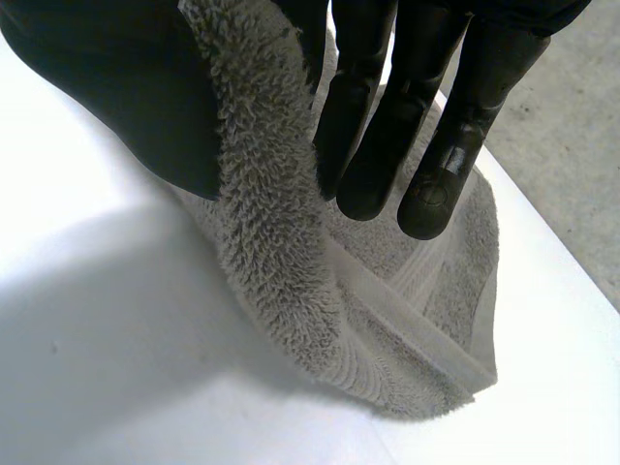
does the spot at pixel column 564, row 413 exceed 0.19 m in distance from the camera
Answer yes or no. yes
How far would I have to move to get from the spot at pixel column 603, row 161 to the spot at pixel column 564, row 413 in a straight line? Report lengths in meters. Round it. Number only. 0.41
Is it the case that the spot at pixel column 571, row 298 lies farther from the camera than the spot at pixel column 562, row 202? Answer yes or no. no
How much distance lies between the spot at pixel column 562, row 202 and the spot at pixel column 571, row 298, point to point? Report lengths in meters. Round it. Number only. 0.18
